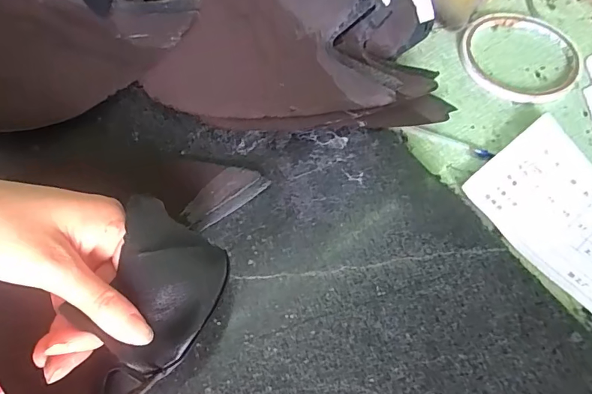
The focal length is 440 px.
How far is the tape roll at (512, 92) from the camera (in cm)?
35.3
